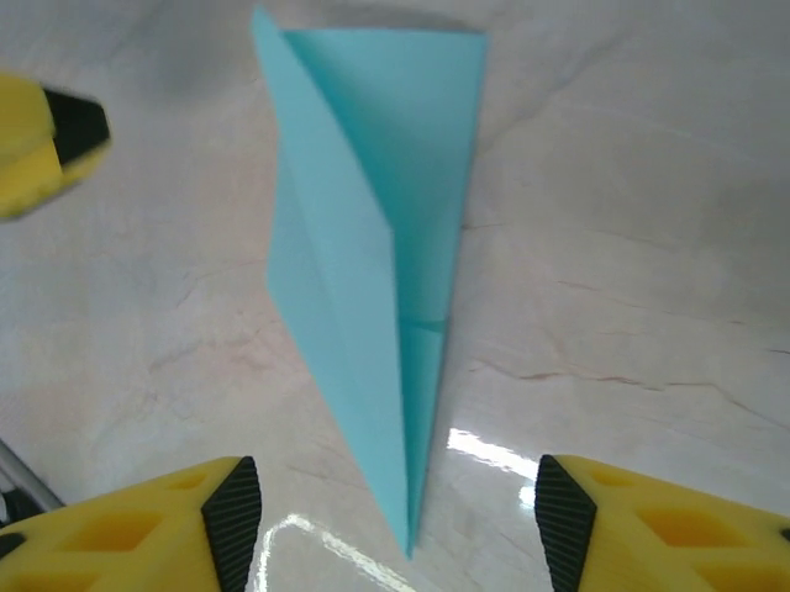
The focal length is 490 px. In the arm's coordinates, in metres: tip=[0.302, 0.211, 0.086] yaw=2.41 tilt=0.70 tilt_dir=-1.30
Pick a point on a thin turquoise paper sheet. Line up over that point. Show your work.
Thin turquoise paper sheet: pixel (377, 105)
Spot straight below the gripper: (535, 385)
Gap right in the image ≈ -0.059 m
Gap up in the image ≈ 0.096 m
Image right, in the arm's axes = (cos(yaw), sin(yaw)) = (cos(2.41), sin(2.41)) = (-0.744, 0.668)
Image up, in the arm's axes = (-sin(yaw), cos(yaw)) = (-0.668, -0.744)
Move = gap right · image right + gap up · image up = -0.059 · (-0.744, 0.668) + 0.096 · (-0.668, -0.744) = (-0.020, -0.111) m
Target = tip + move = (0.302, 0.211) + (-0.020, -0.111) = (0.282, 0.100) m
Distance to move = √((-0.020)² + (-0.111)²) = 0.113 m
Lined up before the move (within 0.02 m)? 0.113 ≥ 0.02, so no
